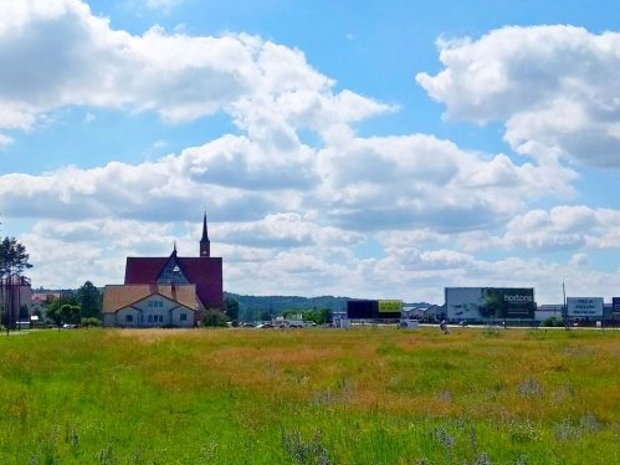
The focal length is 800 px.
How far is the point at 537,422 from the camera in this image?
15825 mm

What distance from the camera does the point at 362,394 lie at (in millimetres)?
20424

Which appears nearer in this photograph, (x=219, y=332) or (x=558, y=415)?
(x=558, y=415)

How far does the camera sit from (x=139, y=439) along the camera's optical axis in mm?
13627

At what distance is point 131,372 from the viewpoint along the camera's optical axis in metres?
25.7

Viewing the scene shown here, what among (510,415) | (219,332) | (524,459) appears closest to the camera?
(524,459)

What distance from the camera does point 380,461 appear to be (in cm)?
1141

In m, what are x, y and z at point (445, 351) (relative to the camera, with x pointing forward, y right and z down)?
(39.35, 6.63, 5.81)

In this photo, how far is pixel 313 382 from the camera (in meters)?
24.3

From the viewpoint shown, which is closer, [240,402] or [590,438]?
[590,438]

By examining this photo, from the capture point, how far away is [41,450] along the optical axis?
12.4 metres

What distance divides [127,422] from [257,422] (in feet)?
8.37

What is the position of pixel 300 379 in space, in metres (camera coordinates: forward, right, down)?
(24.96, -0.31, 4.58)

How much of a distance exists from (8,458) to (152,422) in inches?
154

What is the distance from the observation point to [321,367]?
29.7m

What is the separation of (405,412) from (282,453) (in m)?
5.24

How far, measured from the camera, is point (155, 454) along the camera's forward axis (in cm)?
1236

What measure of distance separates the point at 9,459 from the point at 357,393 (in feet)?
35.0

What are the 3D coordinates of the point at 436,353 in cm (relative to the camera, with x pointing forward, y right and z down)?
(3781, 596, 570)

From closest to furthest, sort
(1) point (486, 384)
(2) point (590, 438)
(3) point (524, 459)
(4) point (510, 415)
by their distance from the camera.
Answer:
(3) point (524, 459) → (2) point (590, 438) → (4) point (510, 415) → (1) point (486, 384)

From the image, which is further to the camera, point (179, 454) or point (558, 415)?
point (558, 415)

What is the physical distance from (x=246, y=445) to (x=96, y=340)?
3343 cm

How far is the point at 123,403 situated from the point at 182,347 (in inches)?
915
